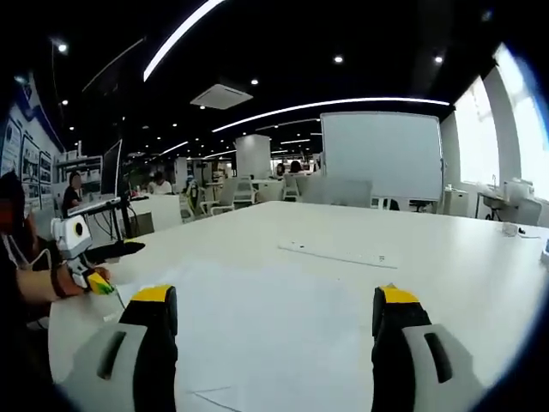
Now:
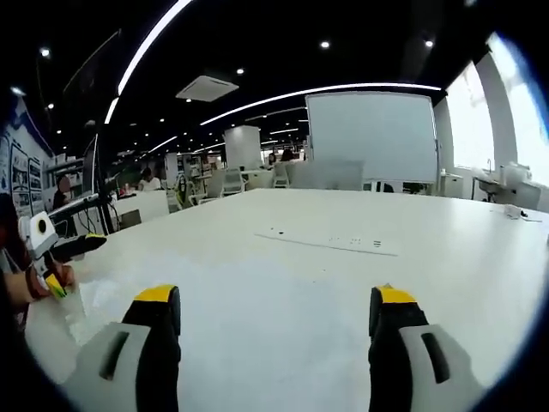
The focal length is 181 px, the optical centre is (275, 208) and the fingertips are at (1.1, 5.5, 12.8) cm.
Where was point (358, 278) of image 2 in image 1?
[362, 288]
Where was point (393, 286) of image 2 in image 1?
[396, 286]
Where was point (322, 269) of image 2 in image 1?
[332, 280]
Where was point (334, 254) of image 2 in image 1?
[343, 266]
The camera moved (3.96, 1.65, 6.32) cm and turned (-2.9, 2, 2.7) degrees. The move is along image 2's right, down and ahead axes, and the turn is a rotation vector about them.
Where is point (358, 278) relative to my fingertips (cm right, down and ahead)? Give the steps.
In image 1: (362, 288)
Lens distortion: too large to triangulate
Depth: about 20.9 cm
Right of the camera: about 11.0 cm
Down from the camera: about 9.3 cm
From the fingertips = (right, down, depth) - fingertips = (11.0, 9.3, 20.9) - (1.1, 5.5, 12.8) = (9.9, 3.8, 8.1) cm
Would closing now pinch that exact spot? no
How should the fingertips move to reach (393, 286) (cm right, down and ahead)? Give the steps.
In image 1: (396, 286)
Lens distortion: too large to triangulate
Depth: about 17.7 cm
Right of the camera: about 14.9 cm
Down from the camera: about 9.8 cm
From the fingertips = (right, down, depth) - fingertips = (14.9, 9.8, 17.7) - (1.1, 5.5, 12.8) = (13.8, 4.3, 4.9) cm
Would closing now pinch that exact spot? no
